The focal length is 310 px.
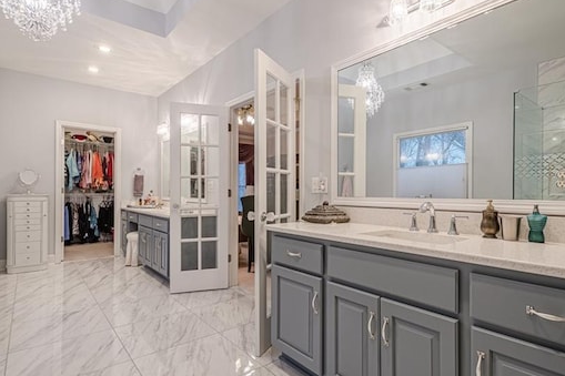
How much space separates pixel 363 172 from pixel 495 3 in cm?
120

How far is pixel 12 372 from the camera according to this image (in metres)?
2.04

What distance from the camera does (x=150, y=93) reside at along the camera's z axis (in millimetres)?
5854

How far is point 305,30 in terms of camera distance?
2.71 m

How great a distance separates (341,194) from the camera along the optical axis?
239 cm

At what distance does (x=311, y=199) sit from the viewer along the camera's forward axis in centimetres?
262

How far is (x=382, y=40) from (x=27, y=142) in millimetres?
5318

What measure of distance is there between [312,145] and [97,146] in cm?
553

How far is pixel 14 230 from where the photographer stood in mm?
4478

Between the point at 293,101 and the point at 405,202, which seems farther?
the point at 293,101

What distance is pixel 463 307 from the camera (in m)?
1.13

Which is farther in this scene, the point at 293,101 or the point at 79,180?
the point at 79,180

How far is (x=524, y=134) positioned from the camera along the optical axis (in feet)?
4.84

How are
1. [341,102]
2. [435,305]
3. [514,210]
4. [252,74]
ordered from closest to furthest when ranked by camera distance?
[435,305]
[514,210]
[341,102]
[252,74]

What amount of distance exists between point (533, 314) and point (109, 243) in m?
7.19

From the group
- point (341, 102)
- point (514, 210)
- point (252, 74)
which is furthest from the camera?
point (252, 74)

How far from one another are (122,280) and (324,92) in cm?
340

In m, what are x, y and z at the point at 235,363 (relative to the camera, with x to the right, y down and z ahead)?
(-0.30, 1.14, 2.08)

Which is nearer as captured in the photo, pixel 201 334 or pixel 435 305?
pixel 435 305

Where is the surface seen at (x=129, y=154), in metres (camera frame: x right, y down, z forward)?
(-2.71, -0.59, 5.77)

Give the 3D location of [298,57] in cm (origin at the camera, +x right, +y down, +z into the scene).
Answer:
(15, -116, 277)

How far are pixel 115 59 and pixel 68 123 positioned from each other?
62.8 inches

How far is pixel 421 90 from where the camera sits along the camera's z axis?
6.30ft
